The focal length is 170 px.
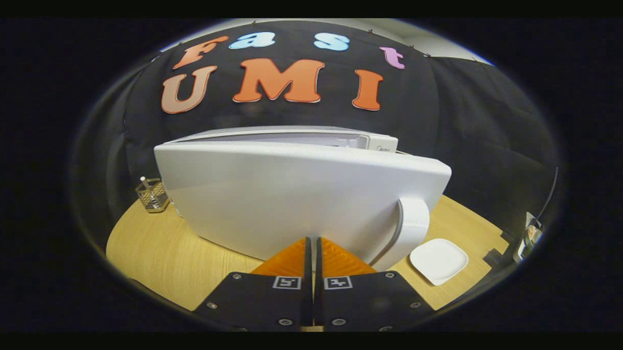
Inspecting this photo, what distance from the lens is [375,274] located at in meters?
0.073

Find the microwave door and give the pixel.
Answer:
(300,195)

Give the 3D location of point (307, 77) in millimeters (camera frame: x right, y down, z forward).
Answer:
(-19, -482, 609)

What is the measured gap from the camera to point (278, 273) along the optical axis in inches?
3.42

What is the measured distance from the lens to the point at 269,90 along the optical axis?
23.54 inches

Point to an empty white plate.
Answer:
[438,260]

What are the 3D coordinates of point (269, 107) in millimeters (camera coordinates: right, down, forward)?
(-176, -320, 631)

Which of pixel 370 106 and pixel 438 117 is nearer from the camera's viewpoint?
pixel 370 106

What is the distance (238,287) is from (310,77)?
0.781 meters

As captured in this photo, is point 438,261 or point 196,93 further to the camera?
point 196,93

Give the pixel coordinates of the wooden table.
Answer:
[156,251]

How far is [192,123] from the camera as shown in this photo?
571 millimetres

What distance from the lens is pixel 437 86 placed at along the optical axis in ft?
2.451

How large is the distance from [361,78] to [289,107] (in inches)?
15.34

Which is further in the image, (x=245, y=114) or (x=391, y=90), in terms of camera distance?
(x=391, y=90)

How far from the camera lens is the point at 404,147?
0.868m

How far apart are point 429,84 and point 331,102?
751 mm

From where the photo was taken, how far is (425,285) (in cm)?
18.1

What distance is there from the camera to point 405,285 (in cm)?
5.8

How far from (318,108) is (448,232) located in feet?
2.326
